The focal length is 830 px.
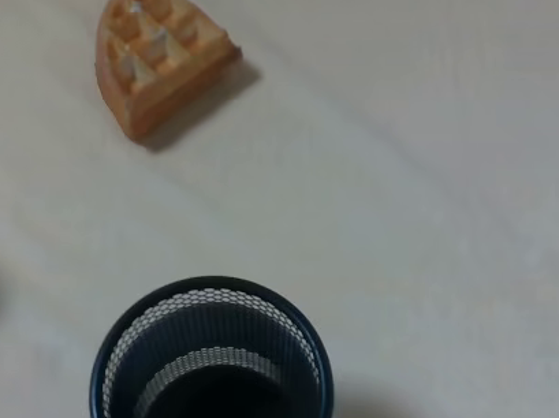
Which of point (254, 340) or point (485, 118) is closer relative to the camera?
point (254, 340)

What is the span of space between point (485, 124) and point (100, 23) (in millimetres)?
228

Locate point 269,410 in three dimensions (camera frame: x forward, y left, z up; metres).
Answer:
(0.391, 0.004, -0.096)

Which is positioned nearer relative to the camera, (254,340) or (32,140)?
(254,340)

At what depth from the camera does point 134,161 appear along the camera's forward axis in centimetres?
46.8

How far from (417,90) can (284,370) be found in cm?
20.8

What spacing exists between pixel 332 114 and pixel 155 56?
10.7 centimetres

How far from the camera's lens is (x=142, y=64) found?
0.46 meters

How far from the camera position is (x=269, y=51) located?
51.3cm

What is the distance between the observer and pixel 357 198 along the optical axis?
0.46 m

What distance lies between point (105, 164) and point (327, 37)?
0.16m

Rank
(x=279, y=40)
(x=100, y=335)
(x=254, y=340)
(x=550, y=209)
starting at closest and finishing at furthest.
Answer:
(x=254, y=340), (x=100, y=335), (x=550, y=209), (x=279, y=40)

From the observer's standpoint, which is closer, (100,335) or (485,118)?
(100,335)

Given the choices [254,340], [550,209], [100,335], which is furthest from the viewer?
[550,209]

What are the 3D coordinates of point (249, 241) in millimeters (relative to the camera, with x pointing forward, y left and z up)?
(445, 16, -17)

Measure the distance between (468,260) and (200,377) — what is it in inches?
6.14

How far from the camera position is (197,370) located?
1.261 ft

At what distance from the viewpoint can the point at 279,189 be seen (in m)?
0.46

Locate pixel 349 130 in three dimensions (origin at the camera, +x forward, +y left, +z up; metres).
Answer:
(0.485, -0.040, 0.045)

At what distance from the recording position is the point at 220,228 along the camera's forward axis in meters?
0.45

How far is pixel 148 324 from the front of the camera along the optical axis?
13.15 inches

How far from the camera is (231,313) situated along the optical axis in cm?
34.6

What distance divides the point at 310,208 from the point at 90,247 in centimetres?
12.1
